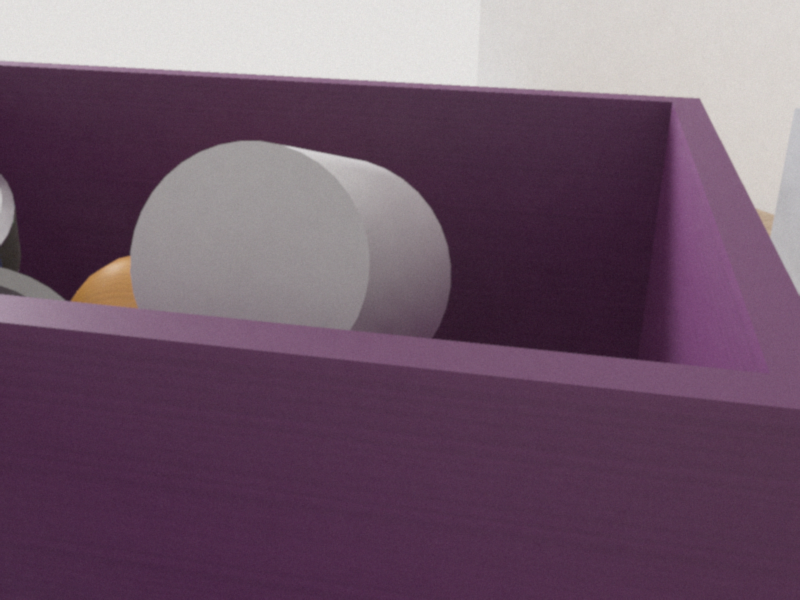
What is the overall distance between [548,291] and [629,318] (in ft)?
0.12

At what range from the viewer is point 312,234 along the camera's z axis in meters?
0.22

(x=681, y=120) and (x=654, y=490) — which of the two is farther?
(x=681, y=120)

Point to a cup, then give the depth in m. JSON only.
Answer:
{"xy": [291, 243], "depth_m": 0.223}

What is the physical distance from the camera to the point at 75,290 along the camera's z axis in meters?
0.46

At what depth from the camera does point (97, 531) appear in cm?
18.4

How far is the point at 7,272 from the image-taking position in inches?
12.39

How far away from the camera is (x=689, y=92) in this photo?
4.08m

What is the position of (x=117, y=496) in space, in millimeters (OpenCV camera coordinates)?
(-55, 38, 179)

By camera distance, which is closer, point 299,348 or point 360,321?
point 299,348

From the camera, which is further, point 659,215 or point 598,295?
point 598,295

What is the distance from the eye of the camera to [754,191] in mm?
3850

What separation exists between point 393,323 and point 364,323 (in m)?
0.03

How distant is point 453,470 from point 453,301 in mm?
262

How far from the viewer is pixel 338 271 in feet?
0.73

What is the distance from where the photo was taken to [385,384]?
0.16 meters

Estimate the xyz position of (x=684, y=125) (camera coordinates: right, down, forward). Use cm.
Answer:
(10.2, -6.3, 32.9)

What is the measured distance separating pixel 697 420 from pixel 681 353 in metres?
0.13
